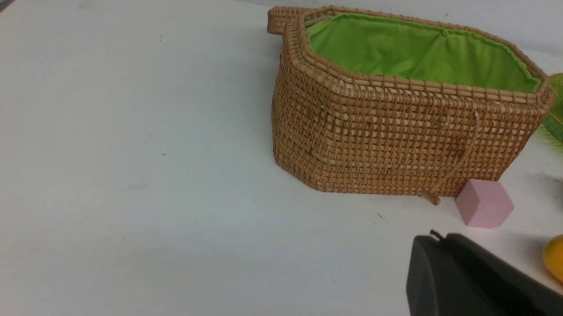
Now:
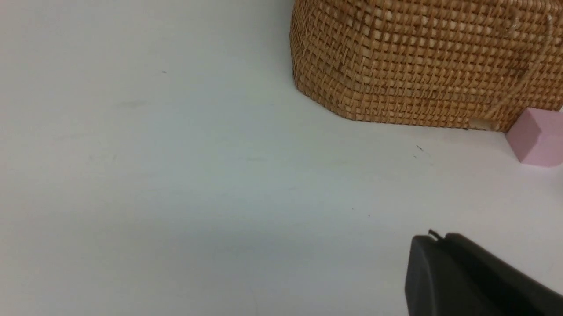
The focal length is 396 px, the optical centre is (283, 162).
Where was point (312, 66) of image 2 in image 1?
[289, 148]
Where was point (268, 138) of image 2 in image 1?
[252, 212]
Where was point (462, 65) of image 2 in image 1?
[410, 149]
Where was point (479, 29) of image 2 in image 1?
[420, 123]
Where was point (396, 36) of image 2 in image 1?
[353, 130]
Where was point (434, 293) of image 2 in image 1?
on the gripper
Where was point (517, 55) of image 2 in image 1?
[455, 141]
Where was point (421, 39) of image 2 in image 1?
[373, 132]
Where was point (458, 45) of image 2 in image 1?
[404, 135]
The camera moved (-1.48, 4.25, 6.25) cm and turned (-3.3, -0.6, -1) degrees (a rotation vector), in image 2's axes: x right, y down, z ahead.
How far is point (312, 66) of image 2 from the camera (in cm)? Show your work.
In image 1: (289, 148)
Lens distortion: small
Corrected for the turn = (289, 148) rotated by (3.3, 0.6, 1) degrees = (294, 125)
Parallax in y = 125 - 66 = 59 px
Pixels from centre = 125 - 162 = -37 px
Depth = (focal length * move down - pixels from centre * move ahead) / parallax = (396 * 4.25 - (-37) * 6.25) / 59 = (1683 - (-231.25)) / 59 = 1914.25 / 59 = 32.4 cm
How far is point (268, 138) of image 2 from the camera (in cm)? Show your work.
In image 1: (252, 212)
Lens distortion: small
Corrected for the turn = (252, 212) rotated by (3.3, 0.6, 1) degrees = (256, 188)
Parallax in y = 188 - 138 = 50 px
Pixels from centre = 188 - 162 = 26 px
Depth = (focal length * move down - pixels from centre * move ahead) / parallax = (396 * 4.25 - 26 * 6.25) / 50 = (1683 - 162.5) / 50 = 1520.5 / 50 = 30.4 cm
